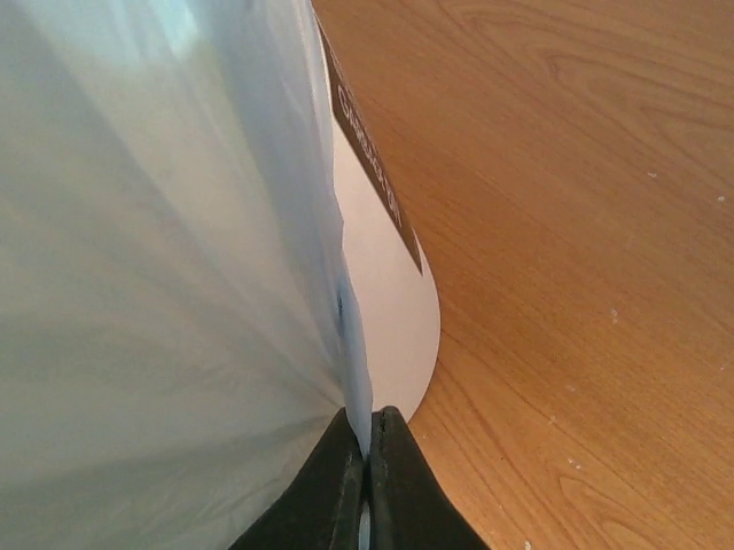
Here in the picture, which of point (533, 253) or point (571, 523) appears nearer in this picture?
point (571, 523)

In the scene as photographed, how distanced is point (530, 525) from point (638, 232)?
169mm

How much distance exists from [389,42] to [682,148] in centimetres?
21.0

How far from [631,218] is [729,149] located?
2.50 inches

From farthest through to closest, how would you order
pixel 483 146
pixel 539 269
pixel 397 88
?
1. pixel 397 88
2. pixel 483 146
3. pixel 539 269

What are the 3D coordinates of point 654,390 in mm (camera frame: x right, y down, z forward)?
(147, 60, 227)

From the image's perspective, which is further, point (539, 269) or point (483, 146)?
point (483, 146)

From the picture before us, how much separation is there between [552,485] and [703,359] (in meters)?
0.10

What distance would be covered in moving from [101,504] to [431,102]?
0.945ft

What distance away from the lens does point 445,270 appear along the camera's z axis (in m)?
0.28

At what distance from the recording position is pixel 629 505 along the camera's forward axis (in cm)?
21.8

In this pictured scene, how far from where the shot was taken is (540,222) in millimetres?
267

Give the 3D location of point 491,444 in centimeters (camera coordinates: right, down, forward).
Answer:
(6.8, 9.4, 24.5)

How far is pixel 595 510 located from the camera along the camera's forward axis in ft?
0.73

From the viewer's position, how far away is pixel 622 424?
0.23 metres

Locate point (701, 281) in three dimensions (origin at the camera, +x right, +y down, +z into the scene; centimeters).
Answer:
(17.6, 0.4, 23.3)

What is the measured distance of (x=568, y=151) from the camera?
273mm

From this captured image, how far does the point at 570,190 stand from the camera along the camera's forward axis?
267mm

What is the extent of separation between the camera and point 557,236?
10.32 inches

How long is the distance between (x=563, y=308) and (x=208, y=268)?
0.19 m

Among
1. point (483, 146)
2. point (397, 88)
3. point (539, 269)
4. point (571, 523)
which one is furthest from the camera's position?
point (397, 88)

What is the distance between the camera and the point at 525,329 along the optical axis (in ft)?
0.83
